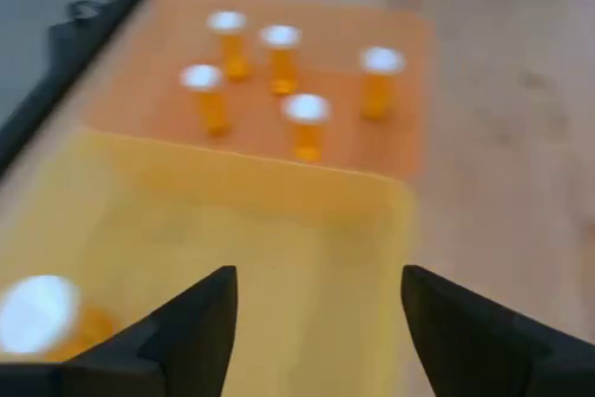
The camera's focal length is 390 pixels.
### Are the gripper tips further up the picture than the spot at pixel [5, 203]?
No.

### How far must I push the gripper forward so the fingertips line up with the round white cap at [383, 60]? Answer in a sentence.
The approach depth from the fingertips to the round white cap at [383, 60] is about 23.7 centimetres.

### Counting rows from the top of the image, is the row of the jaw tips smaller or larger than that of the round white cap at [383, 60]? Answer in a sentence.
The row number is larger for the jaw tips.

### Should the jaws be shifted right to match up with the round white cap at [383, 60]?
Yes.

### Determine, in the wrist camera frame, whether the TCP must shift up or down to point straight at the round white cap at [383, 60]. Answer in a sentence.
From the wrist cam's viewpoint, getting the tool on the round white cap at [383, 60] means going up.

